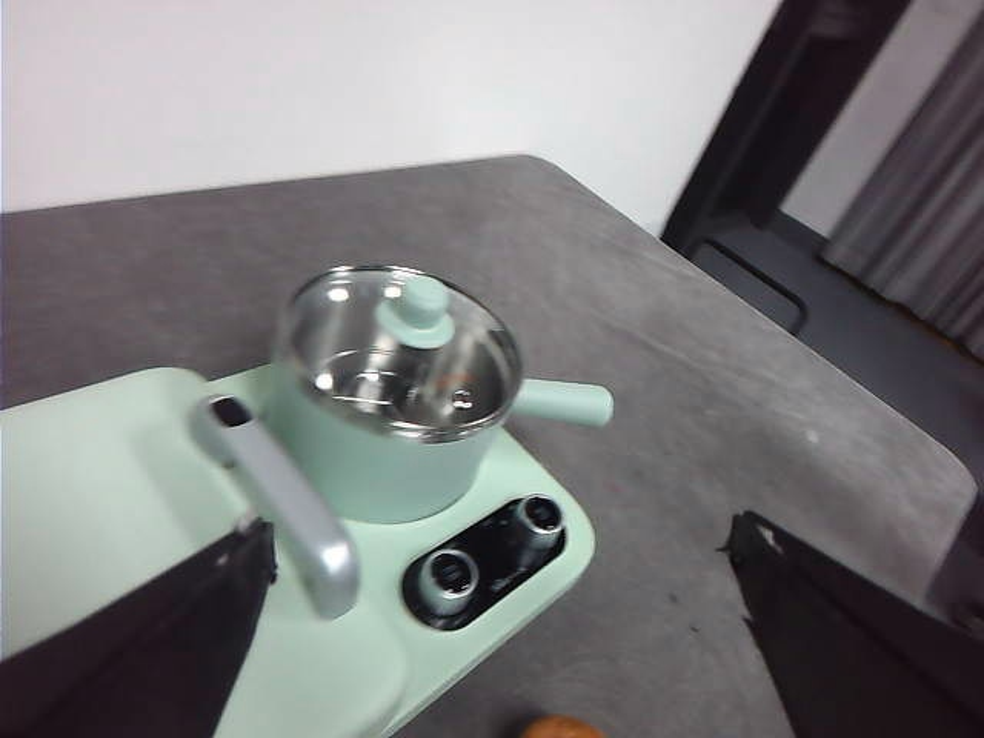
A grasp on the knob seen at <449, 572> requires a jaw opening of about 3.4 cm.
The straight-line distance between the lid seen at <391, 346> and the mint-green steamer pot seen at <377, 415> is 5.4 cm.
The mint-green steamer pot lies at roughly 39.2 cm from the camera.
